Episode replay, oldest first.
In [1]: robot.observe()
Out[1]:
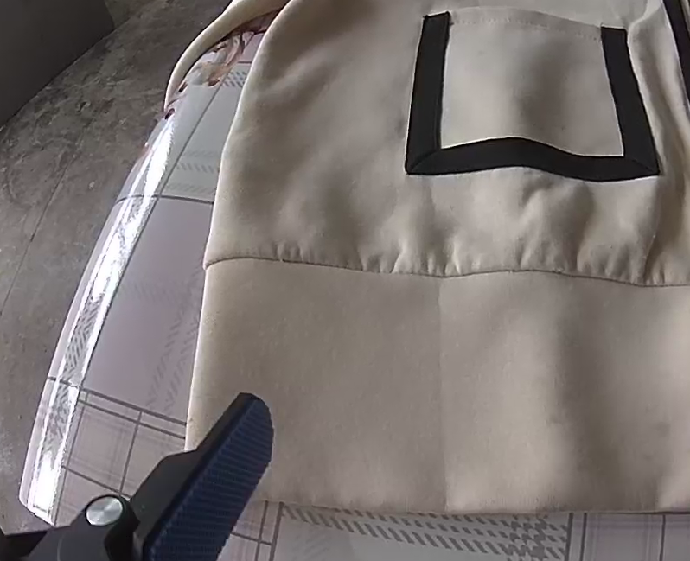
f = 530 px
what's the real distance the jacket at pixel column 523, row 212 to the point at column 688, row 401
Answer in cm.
Roughly 10 centimeters
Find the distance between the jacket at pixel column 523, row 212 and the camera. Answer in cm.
Roughly 20 centimeters
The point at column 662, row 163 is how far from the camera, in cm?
Roughly 21 centimeters
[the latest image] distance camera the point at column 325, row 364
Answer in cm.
Roughly 20 centimeters
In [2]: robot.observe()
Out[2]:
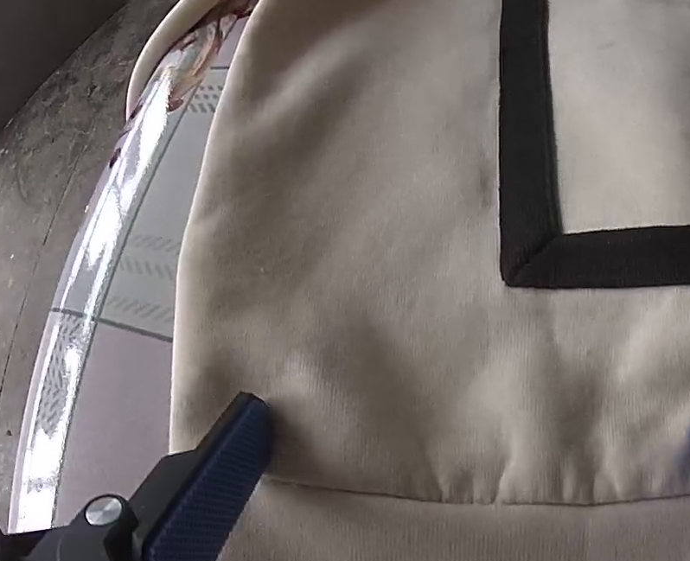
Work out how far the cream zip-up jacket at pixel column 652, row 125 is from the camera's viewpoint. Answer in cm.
Roughly 12 centimeters
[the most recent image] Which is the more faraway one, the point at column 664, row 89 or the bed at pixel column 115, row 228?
The bed at pixel column 115, row 228
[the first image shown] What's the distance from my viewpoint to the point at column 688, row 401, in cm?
Roughly 16 centimeters
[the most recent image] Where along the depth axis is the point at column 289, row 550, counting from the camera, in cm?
Roughly 11 centimeters
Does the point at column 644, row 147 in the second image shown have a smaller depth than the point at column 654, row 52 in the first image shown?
Yes
